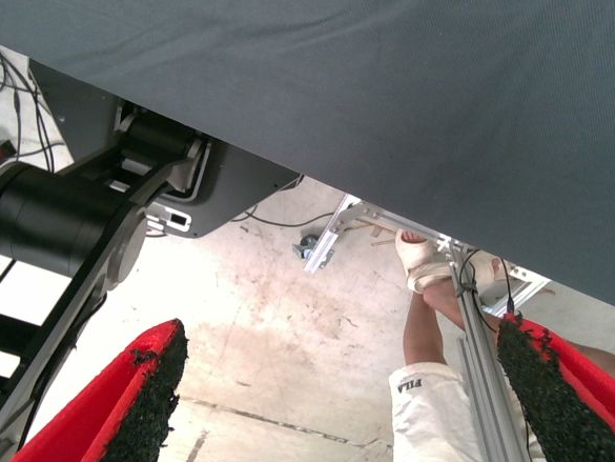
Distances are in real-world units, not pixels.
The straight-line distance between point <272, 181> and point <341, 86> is 71.4 cm.
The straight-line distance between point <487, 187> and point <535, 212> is 3.9 cm.
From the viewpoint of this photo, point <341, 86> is 22.8 cm away.
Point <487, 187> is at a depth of 25.7 cm.
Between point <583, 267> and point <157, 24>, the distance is 32.2 cm.
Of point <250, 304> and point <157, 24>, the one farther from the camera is point <250, 304>.
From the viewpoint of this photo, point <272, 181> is 93.4 cm away.
